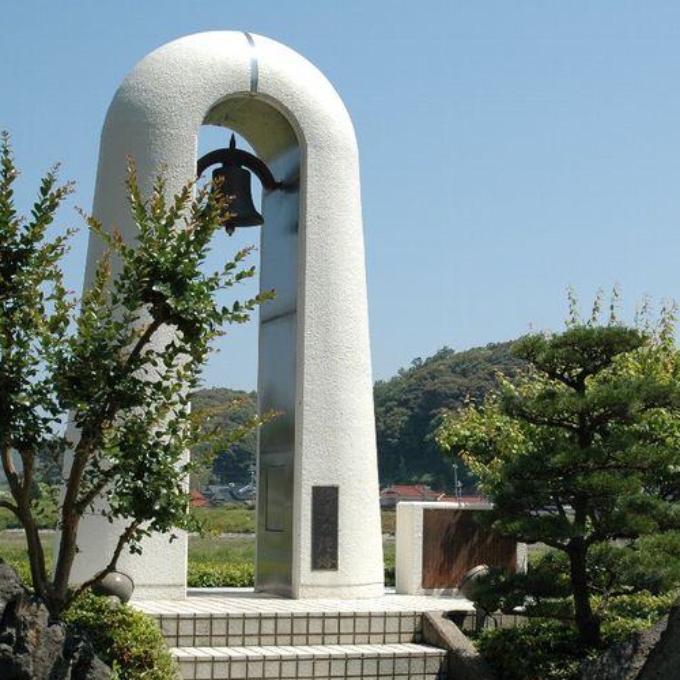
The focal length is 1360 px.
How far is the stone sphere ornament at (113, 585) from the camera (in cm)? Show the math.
Endpoints: (96, 582), (132, 596)
True span ≈ 29.1 cm
Apparent span = √((132 - 96)² + (596 - 582)²) = 39 px
Depth = focal length × true span / apparent span = 1360 × 29.1 / 39 = 1014.8 cm
